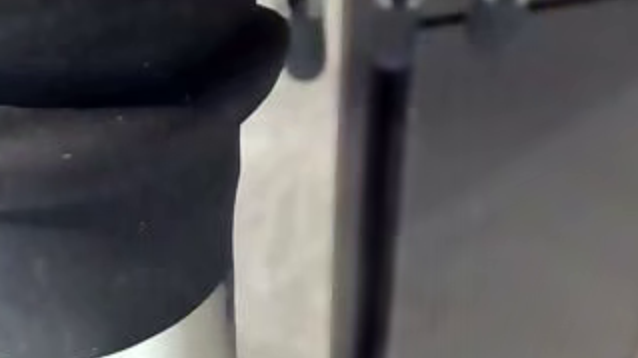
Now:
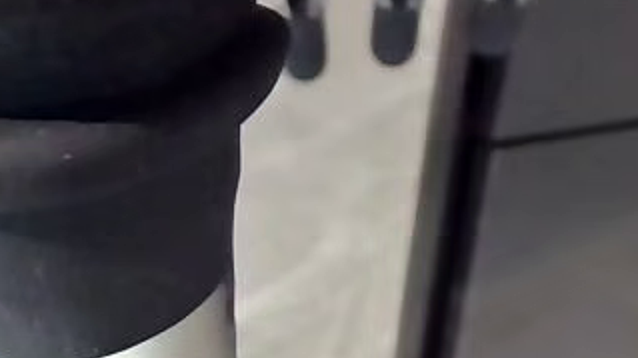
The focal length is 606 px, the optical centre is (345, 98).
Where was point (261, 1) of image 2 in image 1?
on the gripper
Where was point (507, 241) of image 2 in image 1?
[438, 133]
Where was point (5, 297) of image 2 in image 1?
on the gripper
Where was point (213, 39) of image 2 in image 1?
on the gripper
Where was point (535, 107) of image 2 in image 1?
out of view
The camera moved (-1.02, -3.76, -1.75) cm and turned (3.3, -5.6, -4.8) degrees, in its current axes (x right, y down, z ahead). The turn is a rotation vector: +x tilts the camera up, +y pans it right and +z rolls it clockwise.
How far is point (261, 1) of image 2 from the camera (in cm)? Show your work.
In image 1: it moves with the camera, so can't triangulate
Depth by eye ≈ 13.6 cm
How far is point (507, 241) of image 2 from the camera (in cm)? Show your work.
In image 1: (438, 133)
Lens distortion: small
Without the rotation = (438, 133) rotated by (-3.3, 5.6, 4.8) degrees = (496, 180)
Shift in y = 180 − 241 = -61 px
Pixels from centre = 180 − 98 = 82 px
Depth = (focal length × move down − pixels from centre × move ahead) ÷ shift = (606 × (-3.76) − 82 × (-1.75)) ÷ (-61) = (-2278.56 − (-143.5)) ÷ (-61) = -2135.06 ÷ (-61) = 35.0 cm
